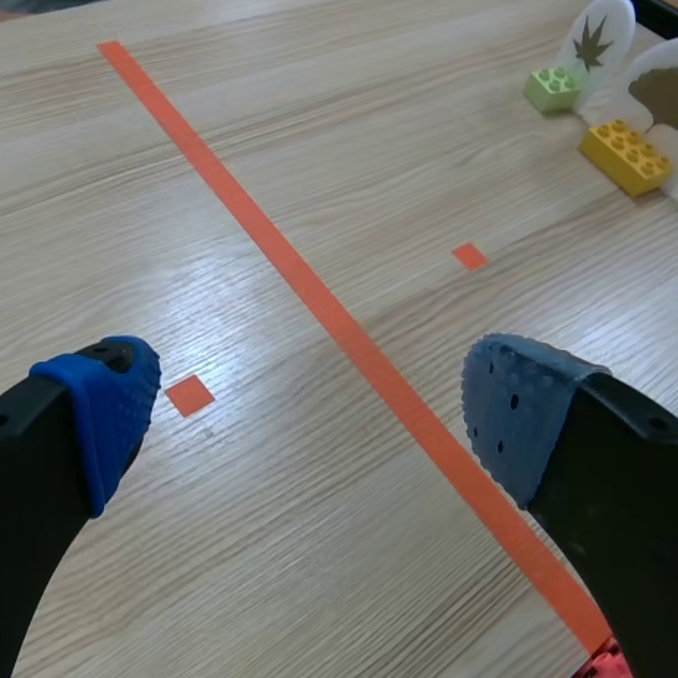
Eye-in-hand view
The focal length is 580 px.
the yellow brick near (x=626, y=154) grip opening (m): 0.043
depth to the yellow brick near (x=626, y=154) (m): 0.424
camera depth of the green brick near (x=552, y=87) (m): 0.454
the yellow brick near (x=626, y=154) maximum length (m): 0.067
